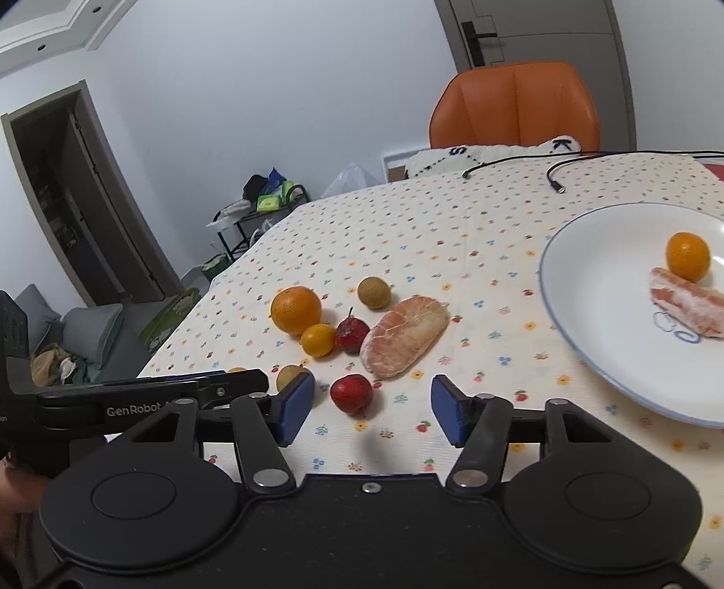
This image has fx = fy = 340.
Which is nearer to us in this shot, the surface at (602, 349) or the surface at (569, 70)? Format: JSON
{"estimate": "surface at (602, 349)"}
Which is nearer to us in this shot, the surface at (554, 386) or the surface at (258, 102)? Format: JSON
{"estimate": "surface at (554, 386)"}
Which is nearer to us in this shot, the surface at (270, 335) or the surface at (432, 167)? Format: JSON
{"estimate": "surface at (270, 335)"}
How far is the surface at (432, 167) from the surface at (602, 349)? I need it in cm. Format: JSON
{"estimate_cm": 75.5}
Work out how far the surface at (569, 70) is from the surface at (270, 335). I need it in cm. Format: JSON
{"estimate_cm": 88.5}
